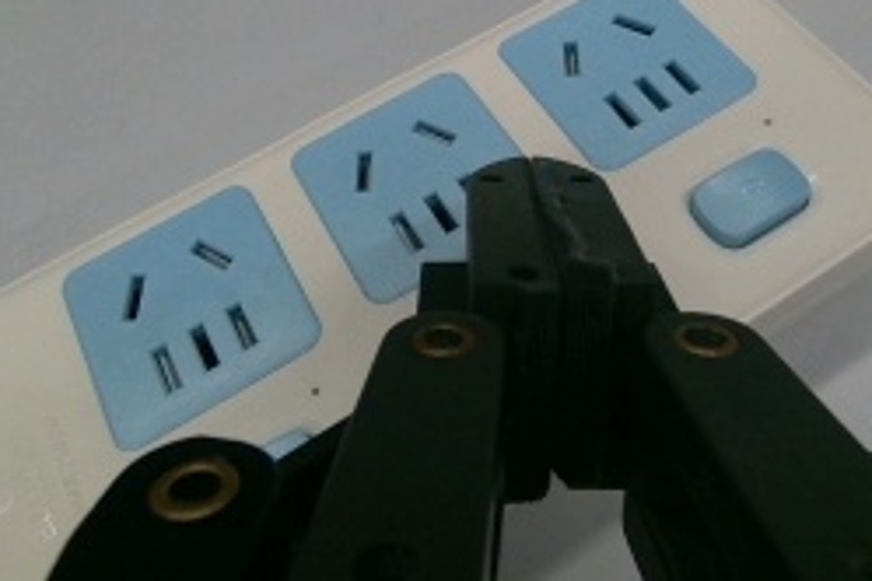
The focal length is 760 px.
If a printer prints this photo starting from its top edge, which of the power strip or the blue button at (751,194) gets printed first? the blue button
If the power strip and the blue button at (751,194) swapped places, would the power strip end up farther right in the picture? yes
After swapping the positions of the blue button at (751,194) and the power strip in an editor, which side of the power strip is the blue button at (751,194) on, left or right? left
